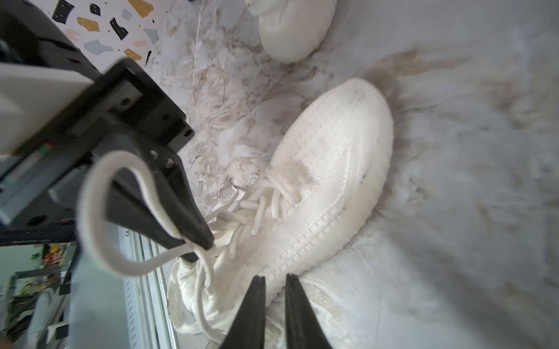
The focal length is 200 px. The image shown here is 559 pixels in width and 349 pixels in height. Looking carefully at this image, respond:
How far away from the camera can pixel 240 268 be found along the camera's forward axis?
144 millimetres

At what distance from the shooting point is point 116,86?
0.353 feet

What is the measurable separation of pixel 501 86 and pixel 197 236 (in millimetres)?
201

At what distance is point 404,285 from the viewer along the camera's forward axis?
0.13 metres

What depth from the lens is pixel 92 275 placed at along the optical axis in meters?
0.51

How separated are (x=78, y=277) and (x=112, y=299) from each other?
0.31m

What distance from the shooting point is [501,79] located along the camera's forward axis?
0.388ft

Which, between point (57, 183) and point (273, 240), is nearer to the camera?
point (57, 183)

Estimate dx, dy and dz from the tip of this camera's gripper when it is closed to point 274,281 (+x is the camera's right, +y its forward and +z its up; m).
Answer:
(-0.002, 0.050, -0.024)

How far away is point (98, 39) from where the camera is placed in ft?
1.72

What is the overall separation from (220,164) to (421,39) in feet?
0.77

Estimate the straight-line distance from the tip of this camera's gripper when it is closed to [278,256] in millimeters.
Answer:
46

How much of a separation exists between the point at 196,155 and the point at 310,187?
23.0 centimetres

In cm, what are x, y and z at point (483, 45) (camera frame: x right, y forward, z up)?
(13.4, 12.6, 7.7)

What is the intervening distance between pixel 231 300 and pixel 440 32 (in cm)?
23.7

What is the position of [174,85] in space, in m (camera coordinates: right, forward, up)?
(-0.211, 0.408, 0.170)

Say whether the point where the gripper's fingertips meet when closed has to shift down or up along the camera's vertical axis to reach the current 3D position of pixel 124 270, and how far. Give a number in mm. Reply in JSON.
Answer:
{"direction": "up", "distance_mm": 21}

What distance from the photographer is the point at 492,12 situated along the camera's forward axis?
0.414ft

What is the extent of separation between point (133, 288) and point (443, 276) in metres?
0.45

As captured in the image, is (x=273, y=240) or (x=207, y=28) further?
(x=207, y=28)

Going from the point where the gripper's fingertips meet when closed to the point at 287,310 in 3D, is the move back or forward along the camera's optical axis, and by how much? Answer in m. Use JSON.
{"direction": "back", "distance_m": 0.019}

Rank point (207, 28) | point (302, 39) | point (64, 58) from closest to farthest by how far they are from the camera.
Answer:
point (64, 58) < point (302, 39) < point (207, 28)

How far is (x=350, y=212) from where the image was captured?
133 millimetres

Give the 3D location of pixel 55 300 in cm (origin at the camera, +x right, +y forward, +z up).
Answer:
(-67.2, 59.7, -36.4)

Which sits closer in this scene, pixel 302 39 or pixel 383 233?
pixel 383 233

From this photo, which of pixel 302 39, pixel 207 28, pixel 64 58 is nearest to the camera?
pixel 64 58

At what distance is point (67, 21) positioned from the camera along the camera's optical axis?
18.88 inches
